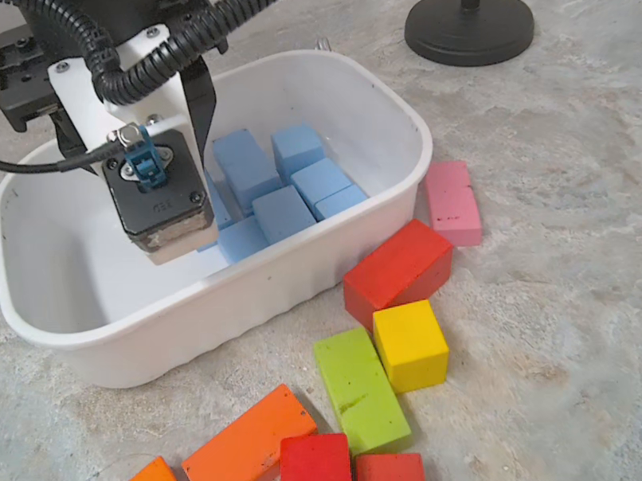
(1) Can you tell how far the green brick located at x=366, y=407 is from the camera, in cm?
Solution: About 26.1 cm from the camera.
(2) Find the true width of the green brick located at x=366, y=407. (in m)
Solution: 0.030 m wide.
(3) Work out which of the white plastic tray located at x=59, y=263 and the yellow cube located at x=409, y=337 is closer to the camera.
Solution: The yellow cube is closer.
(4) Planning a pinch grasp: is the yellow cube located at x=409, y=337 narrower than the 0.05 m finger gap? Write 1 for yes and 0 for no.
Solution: 1
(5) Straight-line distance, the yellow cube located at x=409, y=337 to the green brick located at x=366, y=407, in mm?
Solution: Around 38 mm, point to point.
